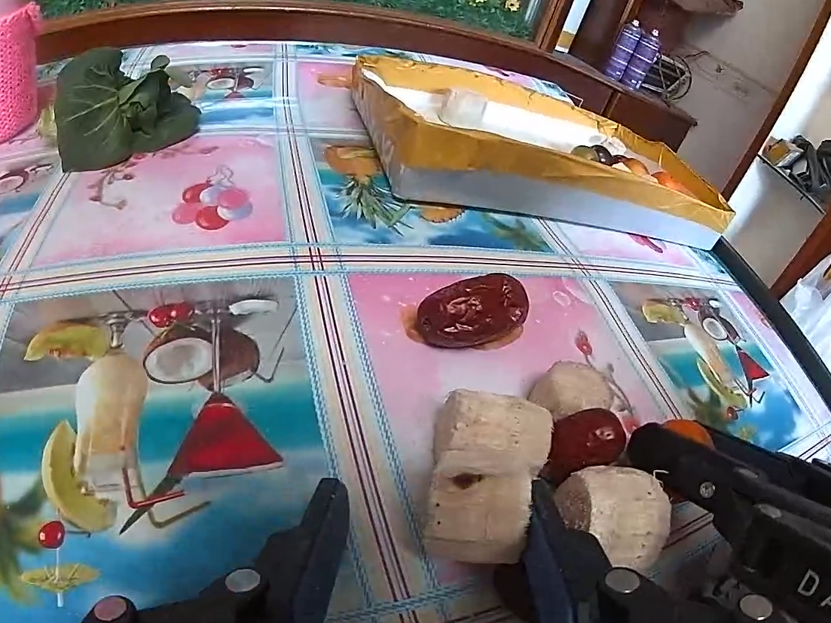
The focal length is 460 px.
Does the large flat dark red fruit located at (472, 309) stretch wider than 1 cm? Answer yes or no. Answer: yes
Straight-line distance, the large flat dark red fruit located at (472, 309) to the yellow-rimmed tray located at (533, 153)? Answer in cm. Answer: 11.7 cm
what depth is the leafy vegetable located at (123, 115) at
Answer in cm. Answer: 20.2 cm
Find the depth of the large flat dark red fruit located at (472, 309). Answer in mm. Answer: 167 mm
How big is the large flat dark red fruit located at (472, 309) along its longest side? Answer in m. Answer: 0.046 m
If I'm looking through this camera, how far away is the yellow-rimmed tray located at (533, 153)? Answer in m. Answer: 0.225 m
